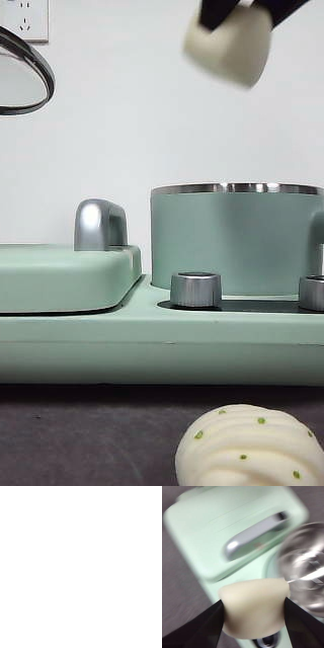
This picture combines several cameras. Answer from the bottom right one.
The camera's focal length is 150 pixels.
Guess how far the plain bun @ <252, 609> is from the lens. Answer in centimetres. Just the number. 10.2
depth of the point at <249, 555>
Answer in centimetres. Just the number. 28.7
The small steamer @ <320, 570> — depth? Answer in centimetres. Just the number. 26.1
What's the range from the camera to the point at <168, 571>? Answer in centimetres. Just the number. 34.8
